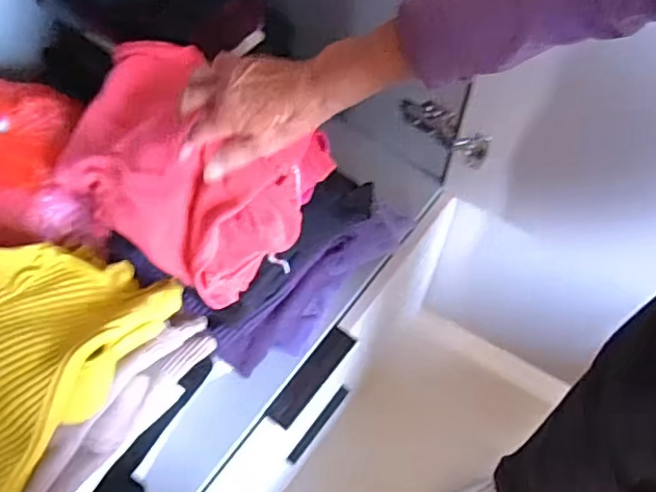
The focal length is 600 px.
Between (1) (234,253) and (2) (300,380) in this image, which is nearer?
(1) (234,253)

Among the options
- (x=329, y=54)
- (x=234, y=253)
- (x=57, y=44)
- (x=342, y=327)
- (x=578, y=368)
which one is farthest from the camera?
(x=578, y=368)

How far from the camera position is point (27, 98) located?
0.716 m

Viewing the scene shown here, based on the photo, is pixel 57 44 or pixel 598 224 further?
pixel 57 44

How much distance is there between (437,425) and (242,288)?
37.96 inches

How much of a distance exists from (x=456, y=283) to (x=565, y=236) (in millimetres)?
314

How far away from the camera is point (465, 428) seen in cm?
140.0

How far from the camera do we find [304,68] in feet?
1.482

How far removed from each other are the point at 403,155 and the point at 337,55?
46.1 centimetres

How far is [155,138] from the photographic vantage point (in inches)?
23.98

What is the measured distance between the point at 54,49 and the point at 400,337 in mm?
934

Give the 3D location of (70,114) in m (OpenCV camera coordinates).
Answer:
(-0.308, -0.155, 0.718)

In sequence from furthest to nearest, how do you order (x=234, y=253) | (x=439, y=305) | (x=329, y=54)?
(x=439, y=305)
(x=234, y=253)
(x=329, y=54)

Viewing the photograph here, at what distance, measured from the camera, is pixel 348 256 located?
76.1cm

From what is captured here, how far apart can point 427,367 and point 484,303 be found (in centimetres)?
36.9

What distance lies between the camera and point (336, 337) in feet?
2.542

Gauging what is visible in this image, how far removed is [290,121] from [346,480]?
1.131 metres

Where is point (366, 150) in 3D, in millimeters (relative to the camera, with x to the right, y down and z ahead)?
(55, -136, 879)

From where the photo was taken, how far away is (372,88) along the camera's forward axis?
1.450ft

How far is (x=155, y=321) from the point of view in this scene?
0.589 meters

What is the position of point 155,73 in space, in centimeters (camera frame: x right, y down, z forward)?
(-18.4, -18.2, 64.7)

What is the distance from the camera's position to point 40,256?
1.876ft

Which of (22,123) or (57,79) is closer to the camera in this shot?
(22,123)
